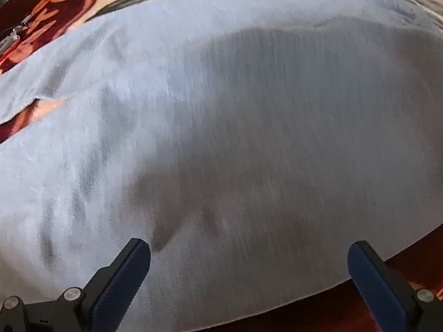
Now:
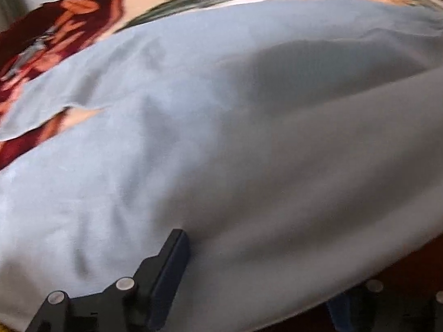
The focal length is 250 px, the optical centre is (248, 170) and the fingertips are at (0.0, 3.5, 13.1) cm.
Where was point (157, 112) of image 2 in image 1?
[116, 102]
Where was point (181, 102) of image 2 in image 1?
[138, 91]
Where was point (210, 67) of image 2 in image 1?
[168, 56]
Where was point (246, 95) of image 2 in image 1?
[200, 85]
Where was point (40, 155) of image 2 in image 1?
[12, 147]
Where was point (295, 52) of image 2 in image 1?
[250, 40]
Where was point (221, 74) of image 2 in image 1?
[178, 63]
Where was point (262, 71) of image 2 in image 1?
[217, 60]
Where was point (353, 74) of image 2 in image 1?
[308, 63]
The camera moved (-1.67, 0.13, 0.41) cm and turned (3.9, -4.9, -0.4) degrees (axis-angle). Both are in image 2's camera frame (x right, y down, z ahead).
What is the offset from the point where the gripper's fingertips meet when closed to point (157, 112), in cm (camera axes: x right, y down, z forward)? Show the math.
Same point in image 1: (116, 102)
Lens distortion: too large to triangulate
Estimated depth ~ 14.9 cm
Right of the camera ~ -5.8 cm
Down from the camera ~ -3.7 cm
Offset = (right, down, depth) - fingertips = (-5.8, -3.7, 14.9) - (0.0, 3.5, 13.1) = (-5.8, -7.2, 1.8) cm
Between the fingers? no
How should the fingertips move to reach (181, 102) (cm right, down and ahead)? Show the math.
Same point in image 1: (138, 91)
Lens distortion: too large to triangulate
Estimated depth ~ 15.2 cm
Right of the camera ~ -4.3 cm
Down from the camera ~ -4.4 cm
Offset = (right, down, depth) - fingertips = (-4.3, -4.4, 15.2) - (0.0, 3.5, 13.1) = (-4.3, -7.9, 2.1) cm
Between the fingers? no
